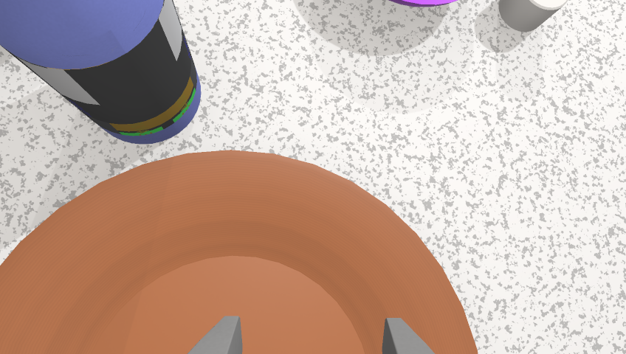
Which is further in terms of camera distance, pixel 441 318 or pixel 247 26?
pixel 247 26

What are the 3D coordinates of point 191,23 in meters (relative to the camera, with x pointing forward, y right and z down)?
(0.221, -0.065, -0.082)

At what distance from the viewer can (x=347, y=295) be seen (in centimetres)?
19.9

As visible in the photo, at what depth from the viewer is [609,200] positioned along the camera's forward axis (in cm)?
23.3

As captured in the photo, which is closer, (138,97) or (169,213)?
(138,97)

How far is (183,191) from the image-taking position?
0.190 meters

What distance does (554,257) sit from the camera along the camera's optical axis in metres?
0.222

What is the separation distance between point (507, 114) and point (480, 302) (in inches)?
4.10

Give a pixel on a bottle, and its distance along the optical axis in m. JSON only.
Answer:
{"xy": [109, 61], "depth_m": 0.126}

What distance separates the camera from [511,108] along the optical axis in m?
0.236

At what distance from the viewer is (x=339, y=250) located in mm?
198

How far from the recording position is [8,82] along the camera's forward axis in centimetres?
20.4

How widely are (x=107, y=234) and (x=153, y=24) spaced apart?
99mm

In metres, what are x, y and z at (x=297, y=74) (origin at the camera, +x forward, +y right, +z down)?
(0.223, -0.008, -0.055)

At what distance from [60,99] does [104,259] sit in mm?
84

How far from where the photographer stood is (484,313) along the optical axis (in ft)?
0.694

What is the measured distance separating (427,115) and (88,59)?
16.7 centimetres

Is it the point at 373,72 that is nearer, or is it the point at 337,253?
the point at 337,253
